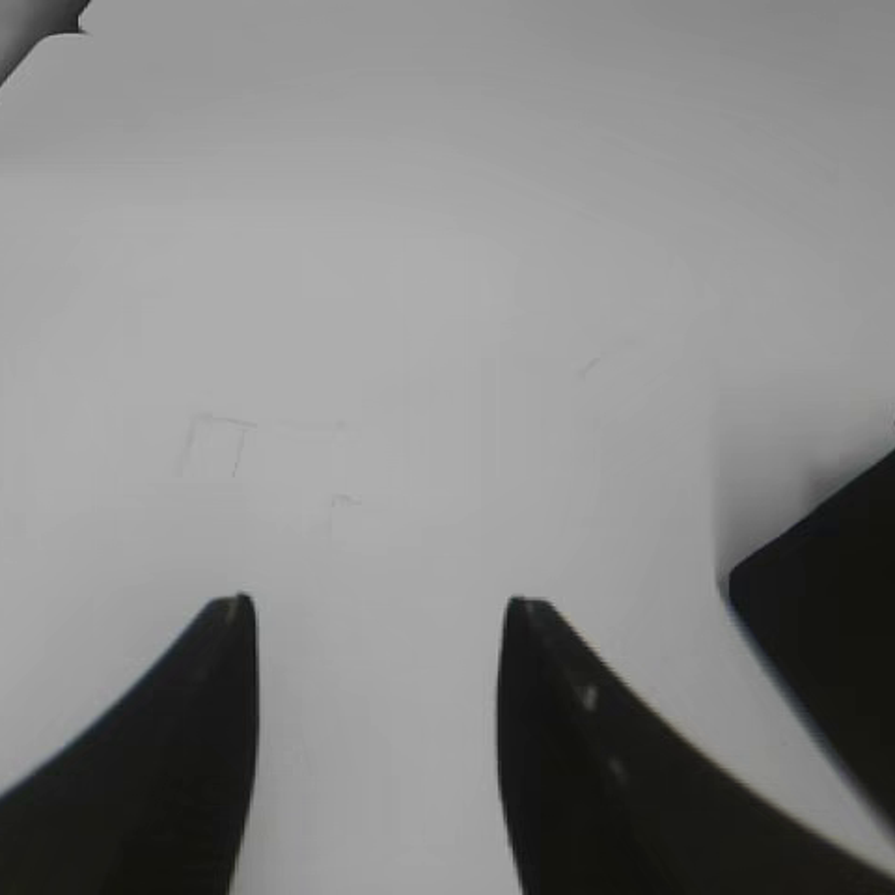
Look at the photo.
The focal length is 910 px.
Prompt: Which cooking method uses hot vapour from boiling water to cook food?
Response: Steaming

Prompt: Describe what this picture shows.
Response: Two dark gripper fingers reach in from the bottom over a plain pale surface with a few faint marks, and a dark angular object sits at the right edge.

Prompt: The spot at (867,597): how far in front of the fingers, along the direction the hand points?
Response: 18.5 cm.

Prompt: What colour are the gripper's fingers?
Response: The gripper's fingers are black.

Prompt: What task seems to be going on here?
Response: No clear task can be made out, as the open gripper has nothing between its fingers.

